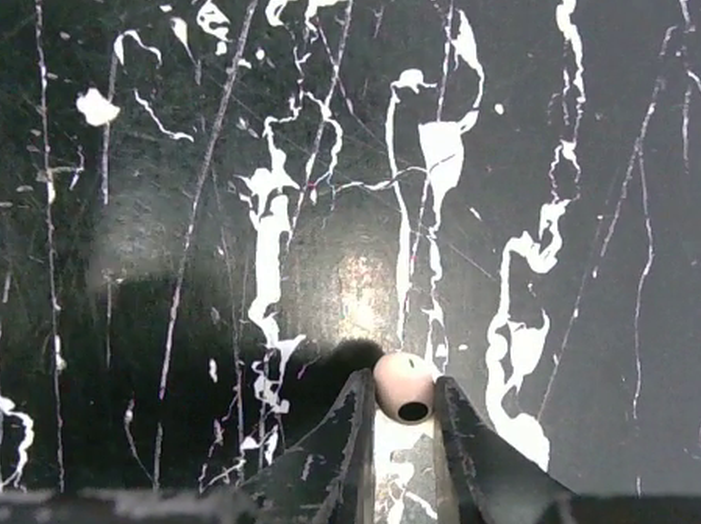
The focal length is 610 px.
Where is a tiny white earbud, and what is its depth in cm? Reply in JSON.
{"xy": [405, 379], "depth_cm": 14.9}
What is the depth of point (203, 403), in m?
0.133
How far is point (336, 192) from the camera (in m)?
0.144
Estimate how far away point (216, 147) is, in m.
0.129
